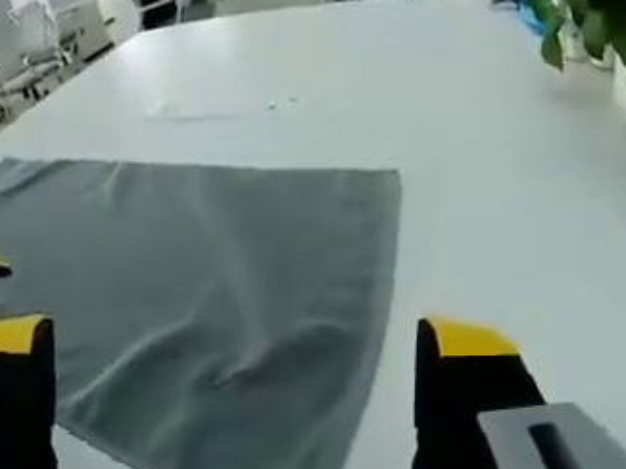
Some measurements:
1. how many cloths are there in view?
just one
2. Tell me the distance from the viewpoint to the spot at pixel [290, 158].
18.6 in
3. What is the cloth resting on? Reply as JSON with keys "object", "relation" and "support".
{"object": "cloth", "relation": "on", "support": "white table"}
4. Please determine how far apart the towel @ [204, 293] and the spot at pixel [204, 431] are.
5.0 in
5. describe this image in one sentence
A wrinkled grey cloth lies on a white table between black and yellow gripper parts, with green leaves visible at the top right.
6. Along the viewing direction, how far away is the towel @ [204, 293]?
13.5 in
